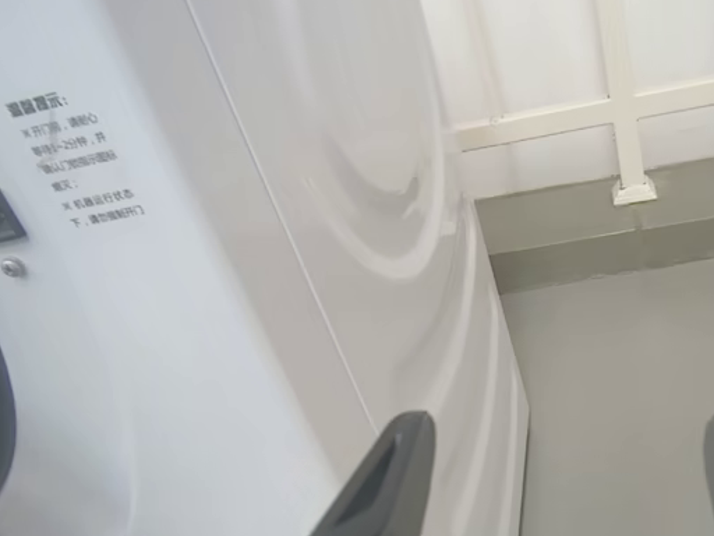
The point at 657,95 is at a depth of 43 inches.
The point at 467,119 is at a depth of 47 inches.
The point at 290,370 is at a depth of 12 inches.
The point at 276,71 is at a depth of 14 inches.
